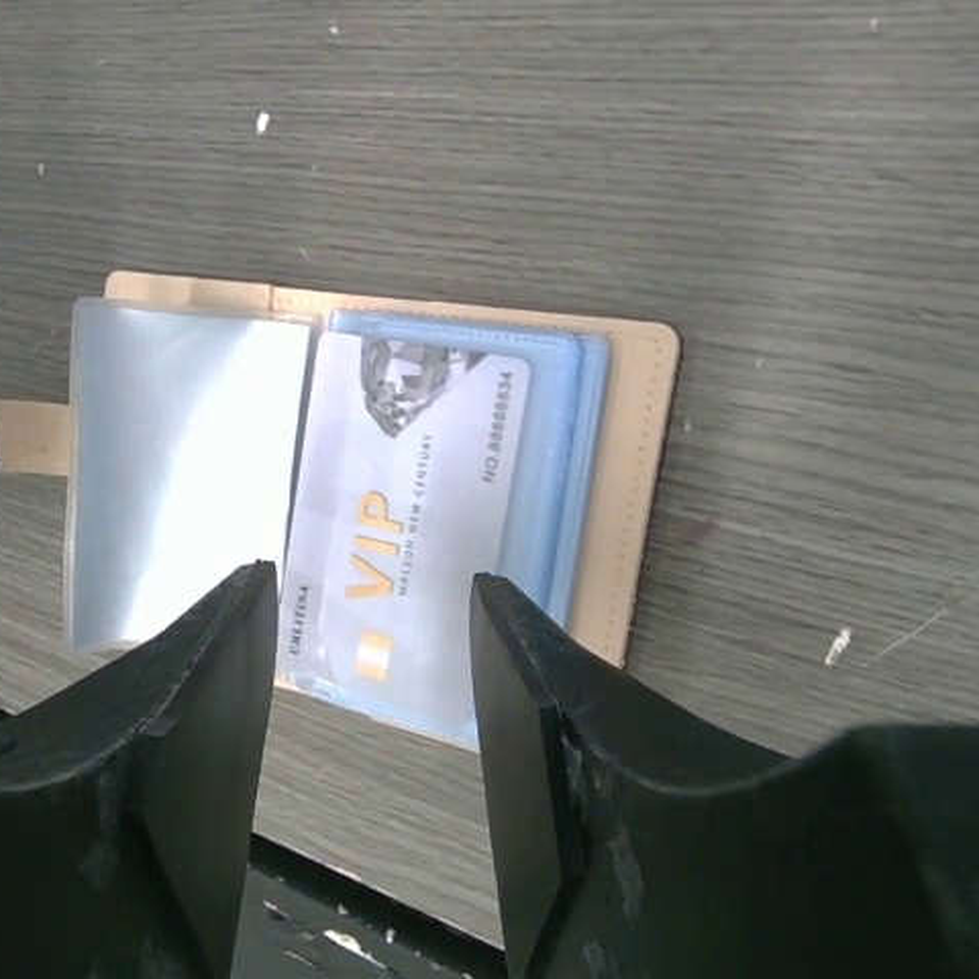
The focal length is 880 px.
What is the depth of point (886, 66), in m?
0.169
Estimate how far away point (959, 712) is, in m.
0.170
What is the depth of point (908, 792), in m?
0.033
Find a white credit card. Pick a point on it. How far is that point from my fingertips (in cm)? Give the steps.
Where the fingertips would meet: at (364, 593), depth ≈ 14.9 cm
White credit card: at (417, 408), depth ≈ 20.5 cm
Forward = object depth − fingertip depth = 20.5 − 14.9 = 5.6 cm
Right of the fingertips ≈ 1.1 cm
Down from the fingertips ≈ -3.6 cm
Total distance = √(forward² + right² + down²) = √(5.6² + 1.1² + (-3.6)²) = 6.7 cm
